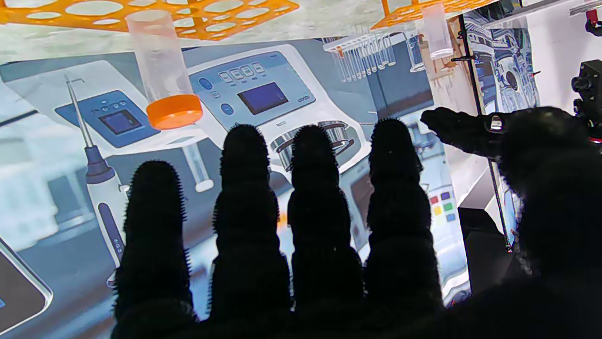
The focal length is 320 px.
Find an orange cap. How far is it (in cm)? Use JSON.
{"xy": [174, 110], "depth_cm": 20.9}
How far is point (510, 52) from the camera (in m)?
2.366
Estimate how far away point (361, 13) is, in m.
0.625
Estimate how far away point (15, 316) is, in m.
0.449
